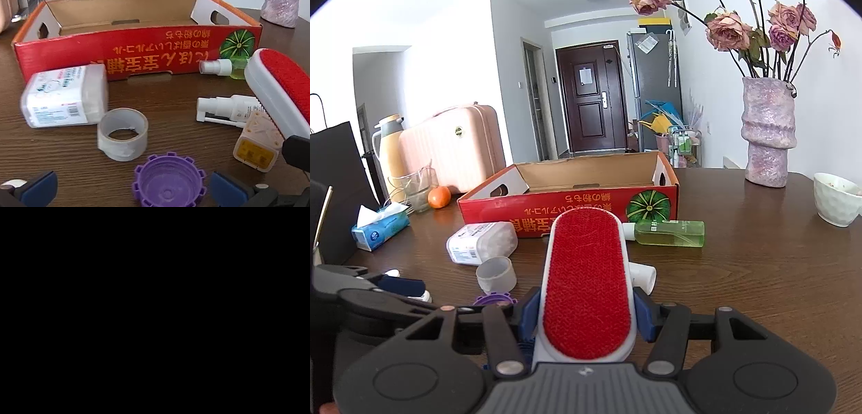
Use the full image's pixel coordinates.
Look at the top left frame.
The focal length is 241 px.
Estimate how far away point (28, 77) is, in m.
0.274
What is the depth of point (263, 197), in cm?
8.3
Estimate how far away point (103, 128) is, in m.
0.217
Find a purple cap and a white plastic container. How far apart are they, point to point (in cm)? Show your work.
Purple cap: at (170, 191), depth ~ 16.5 cm
White plastic container: at (67, 99), depth ~ 21.4 cm
Offset in the image plane ~ 11.1 cm
Depth offset = 21.4 - 16.5 = 4.9 cm
Straight-line distance = sqrt(offset in the image plane**2 + depth offset**2) = sqrt(11.1**2 + 4.9**2) = 12.1 cm
